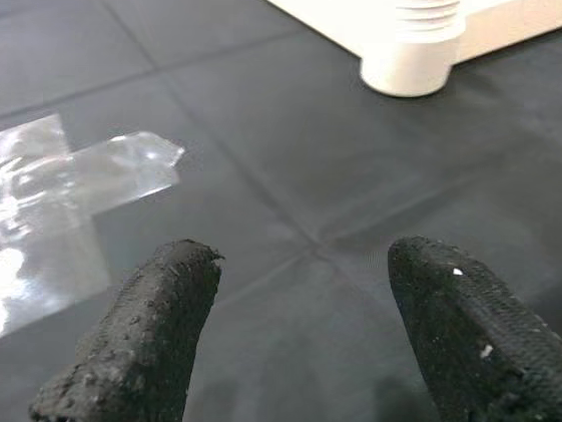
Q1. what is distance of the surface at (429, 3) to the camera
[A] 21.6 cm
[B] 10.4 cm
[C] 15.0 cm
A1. [A] 21.6 cm

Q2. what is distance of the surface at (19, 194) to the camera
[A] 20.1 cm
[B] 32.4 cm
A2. [A] 20.1 cm

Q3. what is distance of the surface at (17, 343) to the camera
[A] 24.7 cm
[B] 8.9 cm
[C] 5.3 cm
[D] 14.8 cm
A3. [D] 14.8 cm

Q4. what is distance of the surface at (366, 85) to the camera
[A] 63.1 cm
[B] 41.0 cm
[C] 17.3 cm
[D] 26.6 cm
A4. [D] 26.6 cm

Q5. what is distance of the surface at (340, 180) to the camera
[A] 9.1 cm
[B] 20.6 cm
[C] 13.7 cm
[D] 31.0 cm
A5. [B] 20.6 cm

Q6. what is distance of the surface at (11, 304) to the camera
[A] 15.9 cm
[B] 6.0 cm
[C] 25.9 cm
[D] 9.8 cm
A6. [A] 15.9 cm

